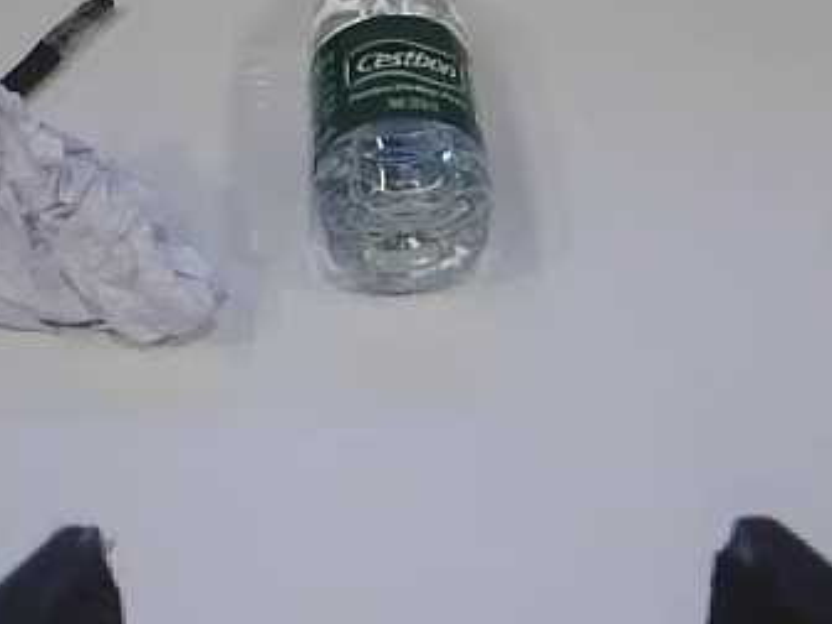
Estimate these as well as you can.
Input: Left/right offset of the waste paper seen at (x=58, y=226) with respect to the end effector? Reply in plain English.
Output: 106 millimeters to the left, approximately.
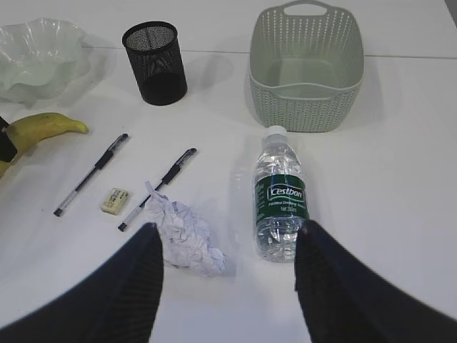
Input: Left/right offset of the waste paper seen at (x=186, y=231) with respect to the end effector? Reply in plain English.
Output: 38 millimeters to the left, approximately.
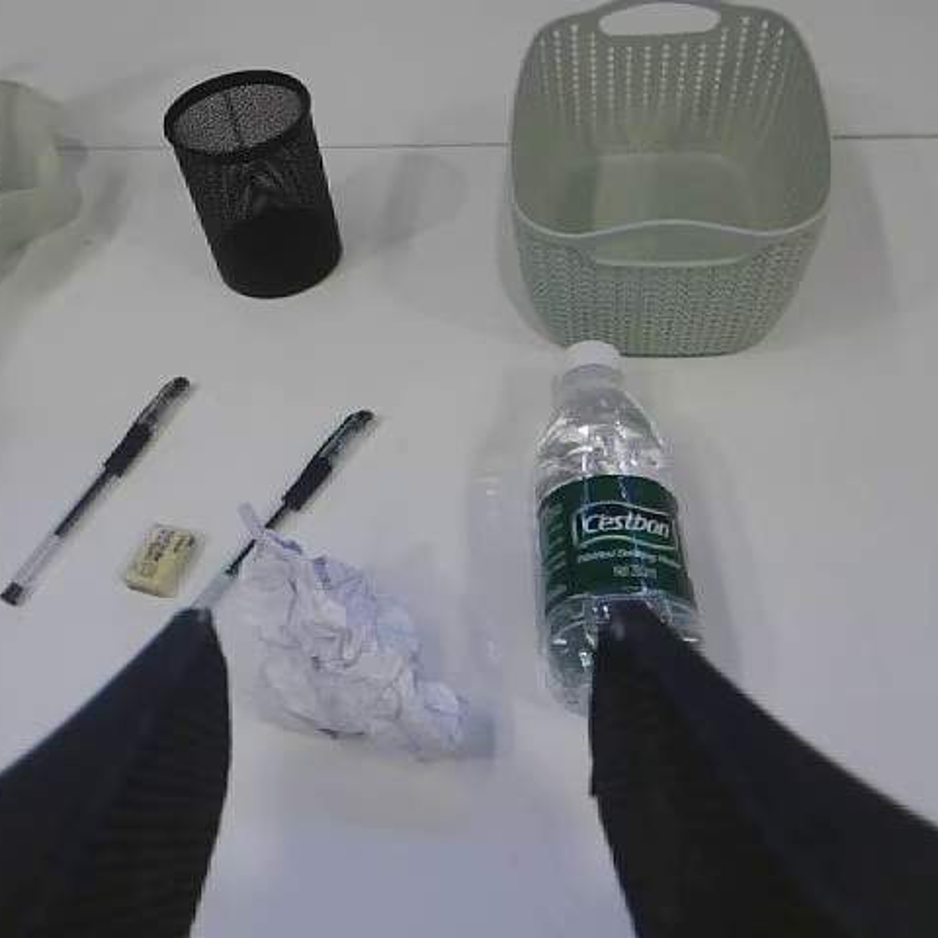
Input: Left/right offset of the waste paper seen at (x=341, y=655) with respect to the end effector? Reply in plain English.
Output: 20 millimeters to the left, approximately.
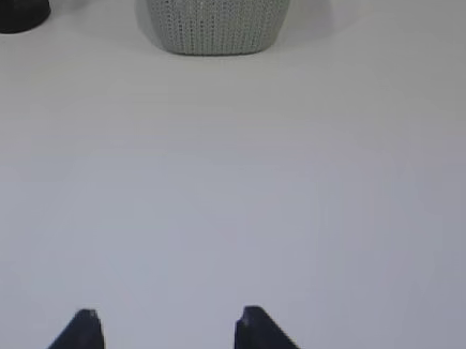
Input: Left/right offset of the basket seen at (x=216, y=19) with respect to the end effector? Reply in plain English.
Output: 57 millimeters to the right, approximately.
